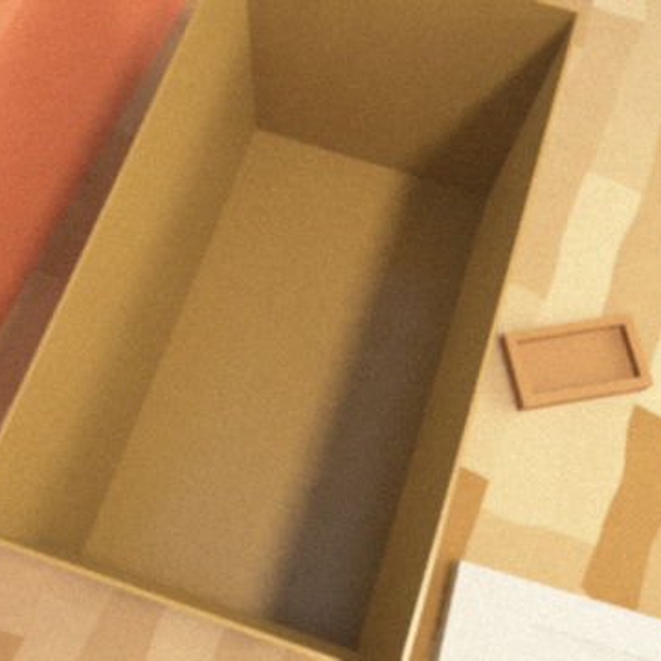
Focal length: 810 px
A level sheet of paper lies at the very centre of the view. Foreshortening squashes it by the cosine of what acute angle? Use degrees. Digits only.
19
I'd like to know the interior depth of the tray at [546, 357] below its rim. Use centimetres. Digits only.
1
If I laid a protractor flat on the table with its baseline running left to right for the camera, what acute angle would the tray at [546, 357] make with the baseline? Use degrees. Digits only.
10
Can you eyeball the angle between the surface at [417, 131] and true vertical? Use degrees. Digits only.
0
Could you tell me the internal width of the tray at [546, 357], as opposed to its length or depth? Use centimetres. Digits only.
5
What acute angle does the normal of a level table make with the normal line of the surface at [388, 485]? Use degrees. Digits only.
0
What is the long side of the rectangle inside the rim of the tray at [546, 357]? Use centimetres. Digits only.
9
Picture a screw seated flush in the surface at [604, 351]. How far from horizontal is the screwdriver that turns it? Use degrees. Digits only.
90
